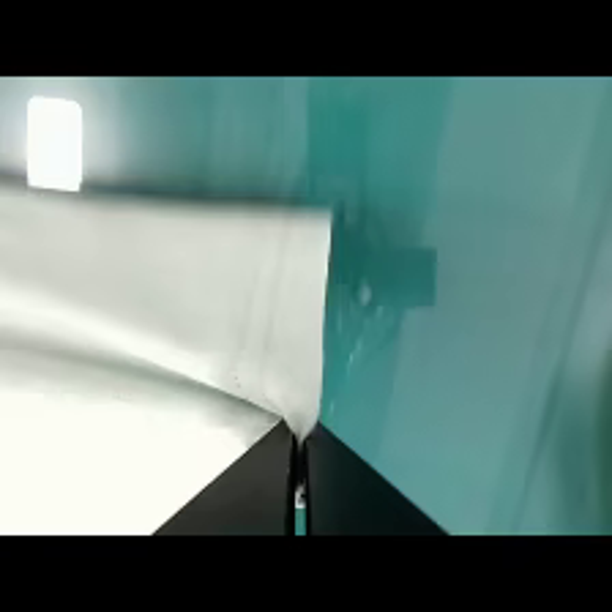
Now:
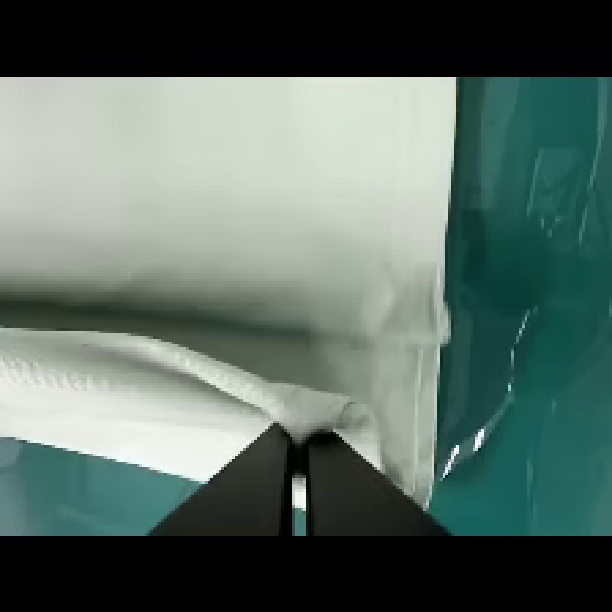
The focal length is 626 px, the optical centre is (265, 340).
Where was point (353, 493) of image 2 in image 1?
on the gripper
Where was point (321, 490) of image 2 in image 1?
on the gripper
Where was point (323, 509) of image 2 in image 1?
on the gripper
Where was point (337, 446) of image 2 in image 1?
on the gripper
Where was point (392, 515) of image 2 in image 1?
on the gripper
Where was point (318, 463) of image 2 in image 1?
on the gripper
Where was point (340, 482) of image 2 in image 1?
on the gripper
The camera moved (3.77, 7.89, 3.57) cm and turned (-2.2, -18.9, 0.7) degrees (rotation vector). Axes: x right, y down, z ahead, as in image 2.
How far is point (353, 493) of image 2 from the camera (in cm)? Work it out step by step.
Match in image 1: it moves with the camera, so can't triangulate
Depth by eye ≈ 11.8 cm
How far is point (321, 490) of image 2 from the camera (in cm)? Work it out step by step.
Match in image 1: it moves with the camera, so can't triangulate
Depth by eye ≈ 12.4 cm
